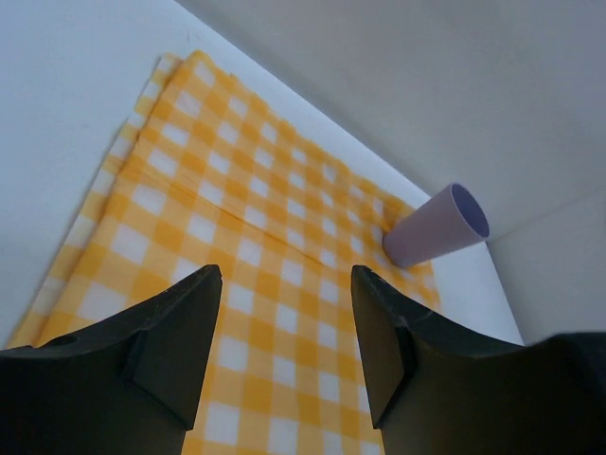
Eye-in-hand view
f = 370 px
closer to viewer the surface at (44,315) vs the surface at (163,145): the surface at (44,315)
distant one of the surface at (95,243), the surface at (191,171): the surface at (191,171)
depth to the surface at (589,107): 645 millimetres
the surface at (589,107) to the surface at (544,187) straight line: 199 millimetres
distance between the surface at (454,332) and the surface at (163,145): 332 millimetres
